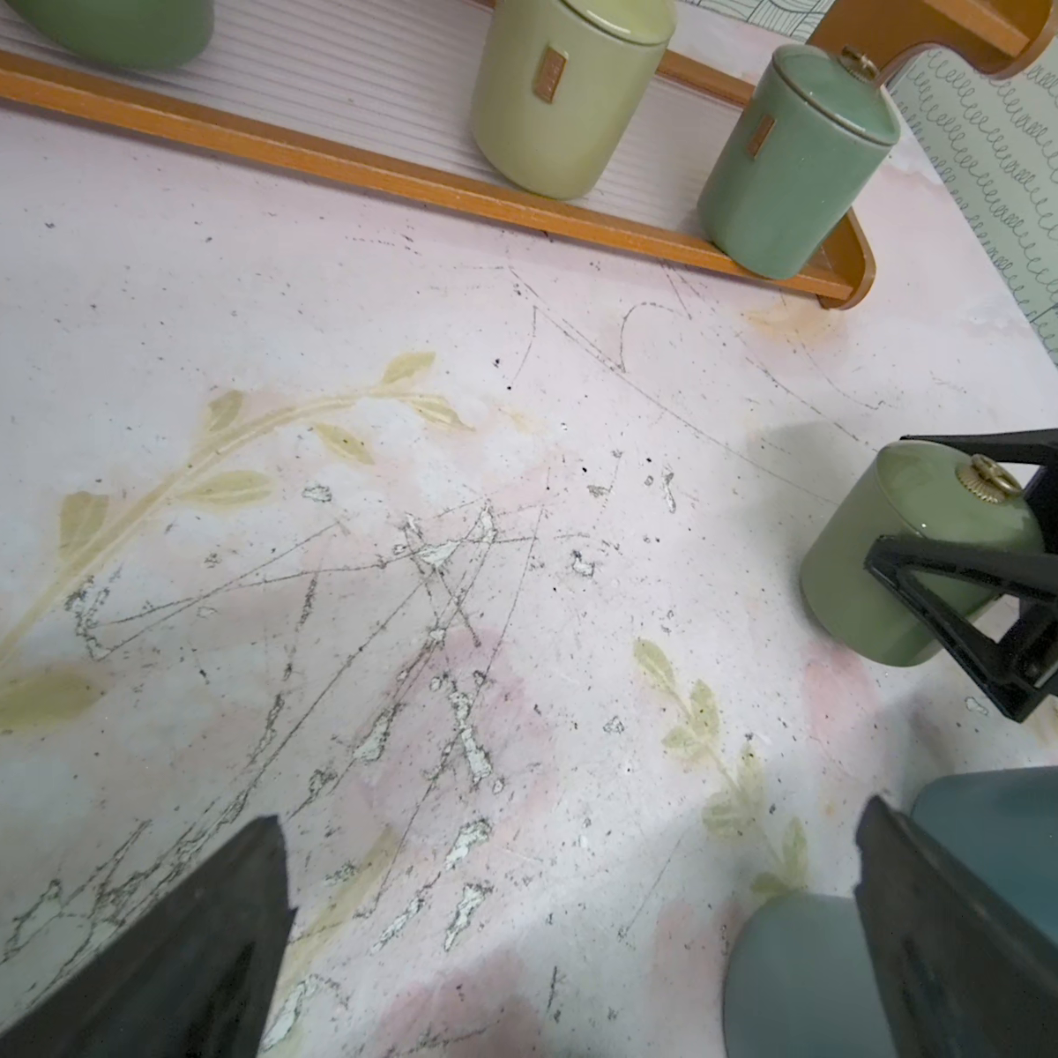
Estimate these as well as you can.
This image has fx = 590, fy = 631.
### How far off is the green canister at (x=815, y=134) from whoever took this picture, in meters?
0.299 meters

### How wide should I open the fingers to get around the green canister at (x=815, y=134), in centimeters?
7.5 centimeters

